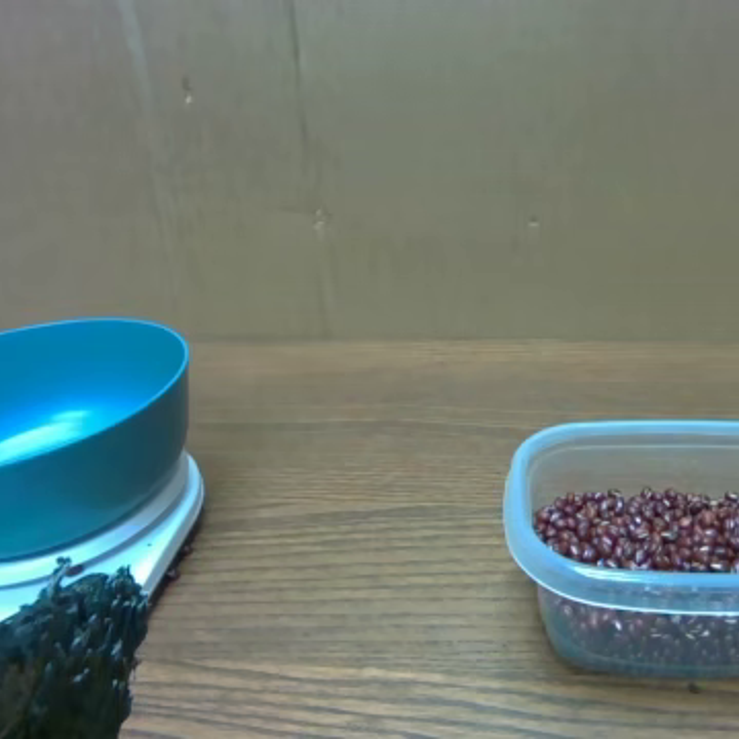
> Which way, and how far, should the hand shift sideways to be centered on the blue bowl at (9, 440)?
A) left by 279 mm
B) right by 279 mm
A)
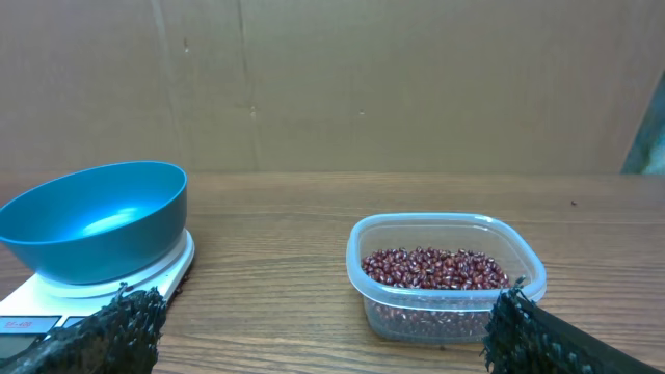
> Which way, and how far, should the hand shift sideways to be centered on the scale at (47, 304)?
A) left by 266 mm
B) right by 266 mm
A)
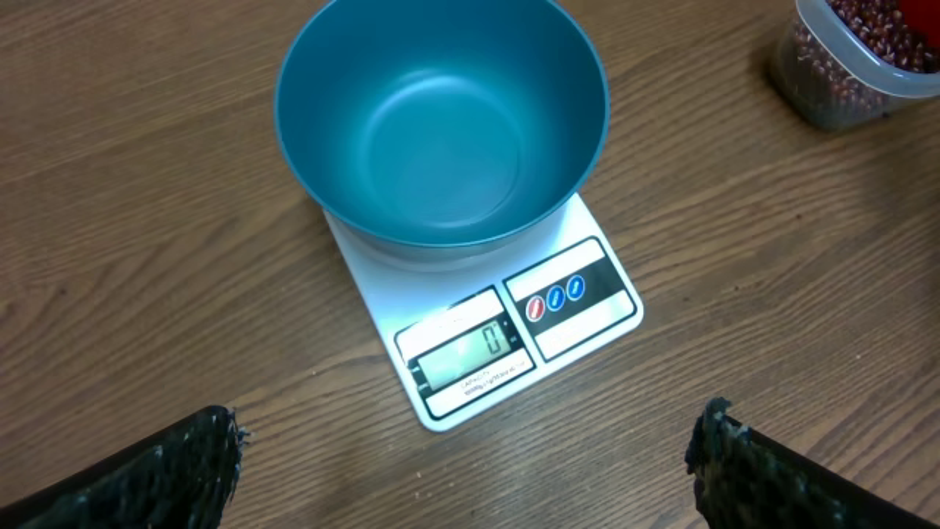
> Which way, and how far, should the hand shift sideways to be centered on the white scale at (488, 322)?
right by 11 mm
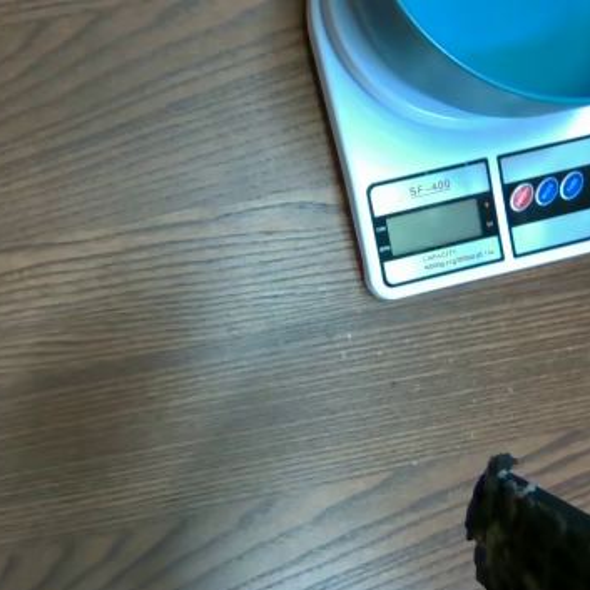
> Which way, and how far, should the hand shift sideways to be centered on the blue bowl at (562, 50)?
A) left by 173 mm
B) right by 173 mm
B)
